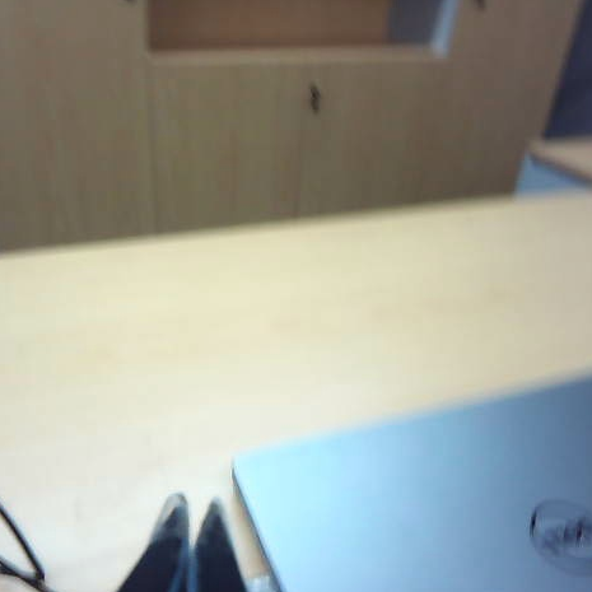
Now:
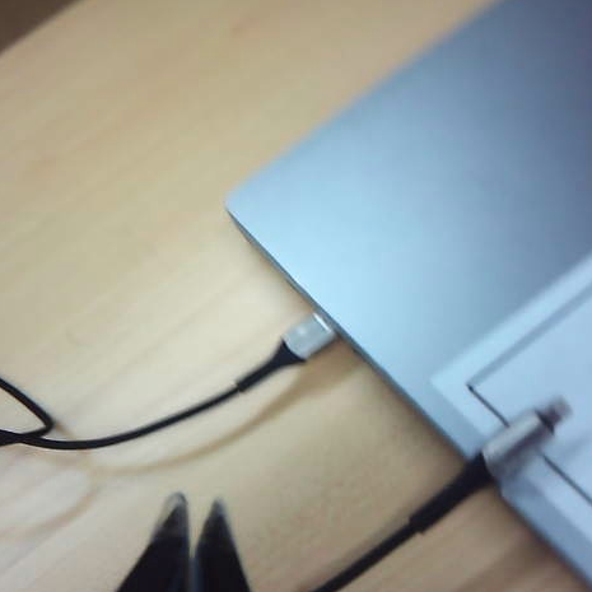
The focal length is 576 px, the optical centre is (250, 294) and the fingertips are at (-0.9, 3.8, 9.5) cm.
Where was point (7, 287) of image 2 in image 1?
[34, 439]
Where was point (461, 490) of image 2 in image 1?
out of view
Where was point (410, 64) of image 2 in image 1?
[408, 419]
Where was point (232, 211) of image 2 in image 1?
[234, 467]
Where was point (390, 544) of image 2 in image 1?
out of view
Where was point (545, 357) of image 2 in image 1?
out of view
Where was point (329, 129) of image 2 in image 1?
[328, 438]
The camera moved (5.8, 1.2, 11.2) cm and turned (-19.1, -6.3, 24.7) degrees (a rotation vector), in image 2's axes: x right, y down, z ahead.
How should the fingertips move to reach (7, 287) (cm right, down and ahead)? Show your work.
In image 1: (34, 439)
Lens distortion: small
With the camera's turn undone = (34, 439) rotated by (19.1, 6.3, -24.7) degrees = (145, 306)
Disparity in x = 145 − 7 = 138 px
Pixels from centre = 145 − 250 = -105 px
Depth = (focal length × move right − pixels from centre × move ahead) ÷ disparity = (576 × 5.8 − (-105) × 11.2) ÷ 138 = (3340.8 − (-1176)) ÷ 138 = 4516.8 ÷ 138 = 32.7 cm
Right of the camera = (x − centre x) × depth ÷ focal length = (7 − 250) × 32.7 ÷ 576 = -13.8 cm
Down from the camera = (y − centre y) × depth ÷ focal length = (287 − 294) × 32.7 ÷ 576 = -0.4 cm
From the fingertips = (right, down, depth) − fingertips = (-13.8, -0.4, 32.7) − (-0.9, 3.8, 9.5) = (-12.9, -4.2, 23.2) cm
Is that point where the fingertips would close? no
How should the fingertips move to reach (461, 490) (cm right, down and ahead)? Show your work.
In image 1: out of view, so can't triangulate
Depth by eye ≈ 15.5 cm
Right of the camera = (x − centre x) × depth ÷ focal length = (461 − 250) × 15.5 ÷ 576 = 5.7 cm
Down from the camera = (y − centre y) × depth ÷ focal length = (490 − 294) × 15.5 ÷ 576 = 5.3 cm
From the fingertips = (right, down, depth) − fingertips = (5.7, 5.3, 15.5) − (-0.9, 3.8, 9.5) = (6.6, 1.5, 6.0) cm
Is that point where the fingertips would close? no
